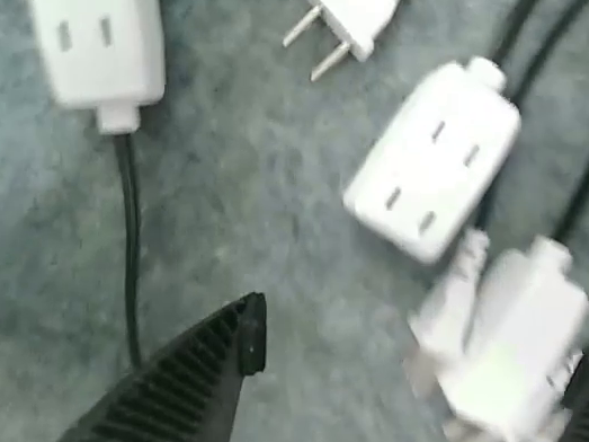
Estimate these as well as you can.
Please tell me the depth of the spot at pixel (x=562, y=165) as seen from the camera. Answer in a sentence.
The z-distance from the camera to the spot at pixel (x=562, y=165) is 15.8 centimeters.
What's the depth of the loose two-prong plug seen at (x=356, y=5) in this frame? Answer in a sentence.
From the lens, the loose two-prong plug seen at (x=356, y=5) is about 14.5 centimeters away.
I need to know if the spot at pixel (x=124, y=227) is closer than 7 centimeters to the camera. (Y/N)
N
